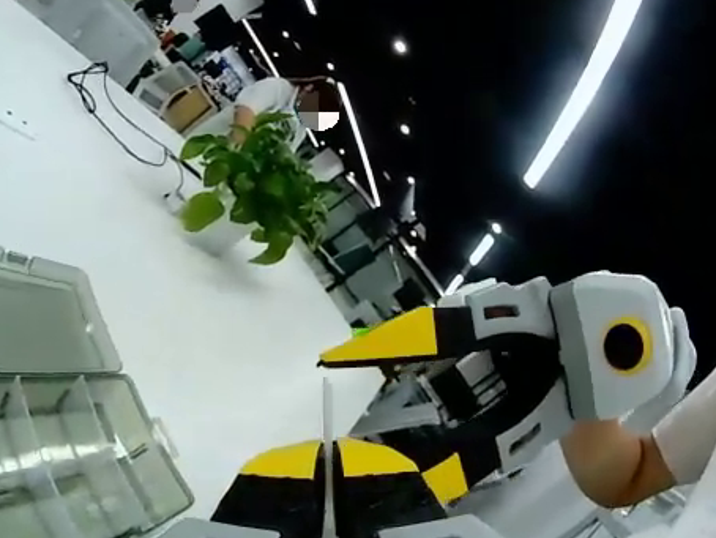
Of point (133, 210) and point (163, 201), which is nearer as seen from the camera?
point (133, 210)

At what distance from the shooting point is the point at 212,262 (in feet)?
2.127

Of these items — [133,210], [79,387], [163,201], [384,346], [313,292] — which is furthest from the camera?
[313,292]

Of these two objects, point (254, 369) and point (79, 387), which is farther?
point (254, 369)

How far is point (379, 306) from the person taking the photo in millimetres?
5373

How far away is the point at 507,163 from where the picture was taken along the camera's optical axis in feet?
11.056

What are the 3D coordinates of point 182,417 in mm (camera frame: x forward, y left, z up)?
(289, 184, -155)

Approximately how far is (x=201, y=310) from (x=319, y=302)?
99.1 centimetres

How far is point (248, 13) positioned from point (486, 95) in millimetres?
3960

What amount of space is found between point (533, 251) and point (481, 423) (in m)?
4.291

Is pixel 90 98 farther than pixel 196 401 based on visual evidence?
Yes

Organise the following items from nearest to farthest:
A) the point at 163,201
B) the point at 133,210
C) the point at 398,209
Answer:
1. the point at 133,210
2. the point at 163,201
3. the point at 398,209

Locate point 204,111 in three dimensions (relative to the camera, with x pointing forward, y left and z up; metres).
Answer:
(3.977, 2.107, 2.291)

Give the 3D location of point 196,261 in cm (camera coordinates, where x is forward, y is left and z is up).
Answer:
(58.1, 30.7, 1.9)

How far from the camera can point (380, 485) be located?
7.4cm

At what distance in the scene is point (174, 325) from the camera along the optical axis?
1.271ft

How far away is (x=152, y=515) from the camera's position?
0.467 feet

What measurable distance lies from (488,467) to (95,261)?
422mm

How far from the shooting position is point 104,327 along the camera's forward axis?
22.3 centimetres

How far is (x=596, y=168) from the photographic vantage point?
224.8 cm

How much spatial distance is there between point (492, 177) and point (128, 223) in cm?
400.1

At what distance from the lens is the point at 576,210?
109.68 inches

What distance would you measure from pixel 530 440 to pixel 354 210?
561.5cm
